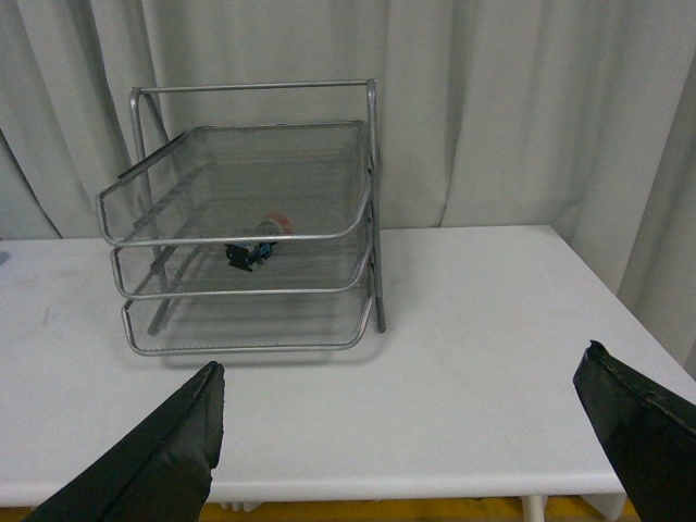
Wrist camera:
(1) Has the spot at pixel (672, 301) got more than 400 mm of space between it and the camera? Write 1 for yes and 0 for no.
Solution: 1
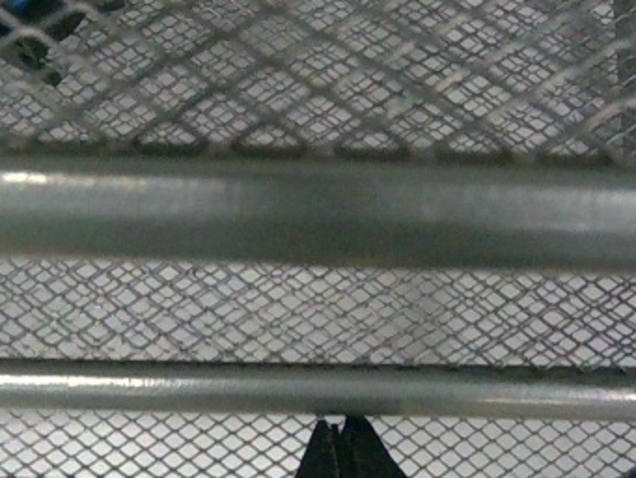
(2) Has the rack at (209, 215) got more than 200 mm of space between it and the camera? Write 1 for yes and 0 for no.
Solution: 0
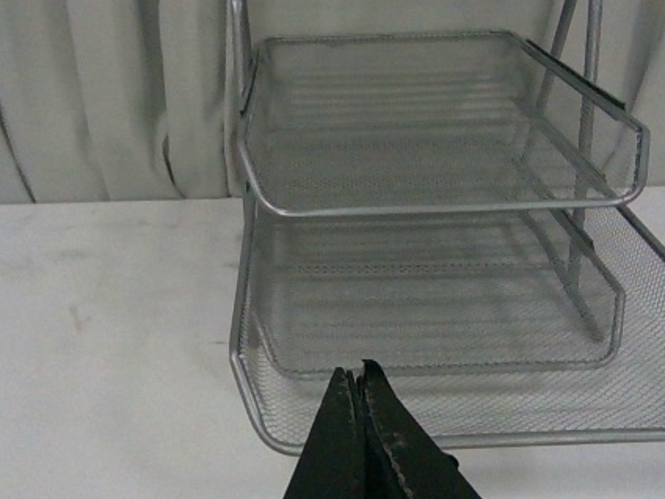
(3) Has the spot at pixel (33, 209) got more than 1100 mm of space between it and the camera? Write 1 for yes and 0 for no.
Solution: 0
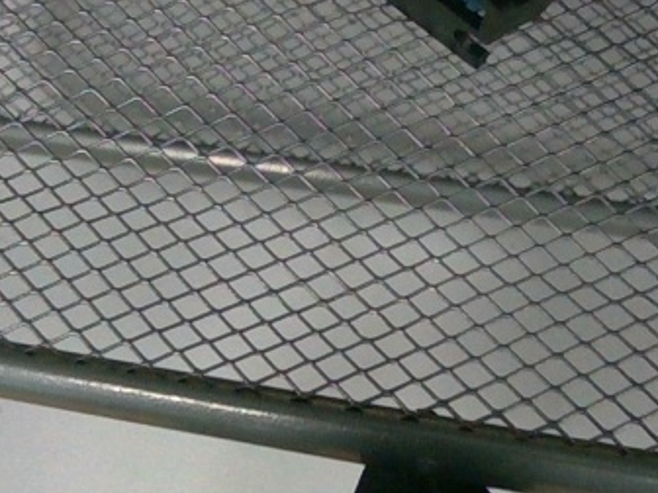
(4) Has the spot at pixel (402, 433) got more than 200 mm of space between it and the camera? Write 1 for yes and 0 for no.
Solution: 0
